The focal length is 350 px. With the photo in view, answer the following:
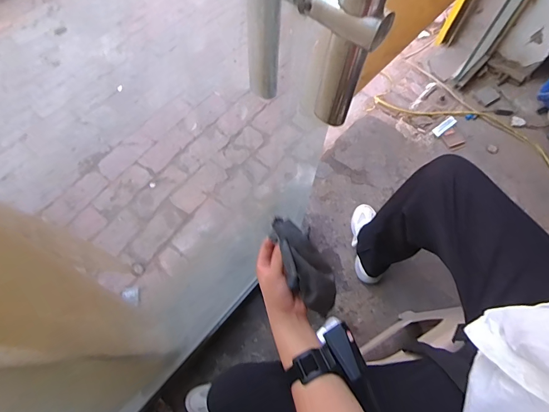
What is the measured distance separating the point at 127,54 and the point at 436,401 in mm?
1895

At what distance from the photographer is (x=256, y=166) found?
1475 mm

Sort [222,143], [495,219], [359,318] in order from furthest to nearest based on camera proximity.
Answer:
[222,143] → [359,318] → [495,219]

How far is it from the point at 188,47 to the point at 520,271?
1.70 metres

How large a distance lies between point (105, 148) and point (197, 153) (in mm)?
382

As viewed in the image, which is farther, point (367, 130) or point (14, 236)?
point (367, 130)

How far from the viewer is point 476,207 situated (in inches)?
24.65

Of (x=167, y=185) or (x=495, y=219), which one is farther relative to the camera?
(x=167, y=185)

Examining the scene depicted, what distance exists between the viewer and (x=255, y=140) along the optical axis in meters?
1.54

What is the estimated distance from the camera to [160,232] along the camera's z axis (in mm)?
1333

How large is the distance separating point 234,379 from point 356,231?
0.72m

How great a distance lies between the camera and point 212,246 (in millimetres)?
1235

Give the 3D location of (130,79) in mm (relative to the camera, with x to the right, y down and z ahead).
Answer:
(-691, -604, 1693)

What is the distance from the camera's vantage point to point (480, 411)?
38.8 centimetres

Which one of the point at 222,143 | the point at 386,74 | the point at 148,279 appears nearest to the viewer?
the point at 148,279

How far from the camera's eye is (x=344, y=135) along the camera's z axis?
1.37 metres

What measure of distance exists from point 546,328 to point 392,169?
1.07 metres

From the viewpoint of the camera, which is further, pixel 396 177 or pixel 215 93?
pixel 215 93

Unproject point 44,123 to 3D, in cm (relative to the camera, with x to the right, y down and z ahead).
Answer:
(-100.1, -35.8, 154.1)

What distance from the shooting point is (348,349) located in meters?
0.46

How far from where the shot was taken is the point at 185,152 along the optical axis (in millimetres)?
1493

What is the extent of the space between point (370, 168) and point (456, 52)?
2.676 ft

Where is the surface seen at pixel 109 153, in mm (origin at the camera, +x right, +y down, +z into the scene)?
(-687, -220, 1478)
